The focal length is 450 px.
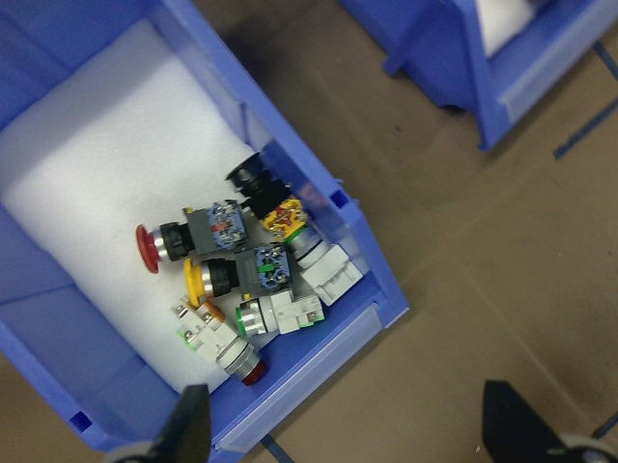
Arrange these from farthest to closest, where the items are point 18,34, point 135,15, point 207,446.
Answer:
point 135,15
point 18,34
point 207,446

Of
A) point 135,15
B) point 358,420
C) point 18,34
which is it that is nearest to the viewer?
point 18,34

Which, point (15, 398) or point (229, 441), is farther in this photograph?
point (15, 398)

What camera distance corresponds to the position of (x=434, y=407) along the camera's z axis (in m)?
0.410

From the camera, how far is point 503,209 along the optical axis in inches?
16.41

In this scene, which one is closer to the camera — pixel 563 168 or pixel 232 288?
pixel 232 288

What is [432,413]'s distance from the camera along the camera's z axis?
0.410 m

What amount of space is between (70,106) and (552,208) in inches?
16.90

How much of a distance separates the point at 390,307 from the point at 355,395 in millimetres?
116

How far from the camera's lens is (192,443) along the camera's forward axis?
12.3 cm

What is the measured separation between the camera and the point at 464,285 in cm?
41.3

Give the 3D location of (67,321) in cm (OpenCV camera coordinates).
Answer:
(-16.6, 6.1, 30.1)

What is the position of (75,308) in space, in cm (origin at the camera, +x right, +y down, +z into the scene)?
(-17.2, 5.6, 32.4)

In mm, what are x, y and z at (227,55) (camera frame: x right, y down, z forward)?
(-48, -99, 252)

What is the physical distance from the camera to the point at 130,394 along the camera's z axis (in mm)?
304

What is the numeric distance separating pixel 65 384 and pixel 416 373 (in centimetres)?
28.6

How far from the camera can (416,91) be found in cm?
40.7

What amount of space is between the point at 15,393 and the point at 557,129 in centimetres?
53.4

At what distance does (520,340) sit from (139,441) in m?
0.336

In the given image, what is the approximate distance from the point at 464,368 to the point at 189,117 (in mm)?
330

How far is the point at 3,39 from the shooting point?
0.920 ft

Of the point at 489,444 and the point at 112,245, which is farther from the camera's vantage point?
the point at 112,245

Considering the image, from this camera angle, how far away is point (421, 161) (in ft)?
1.338
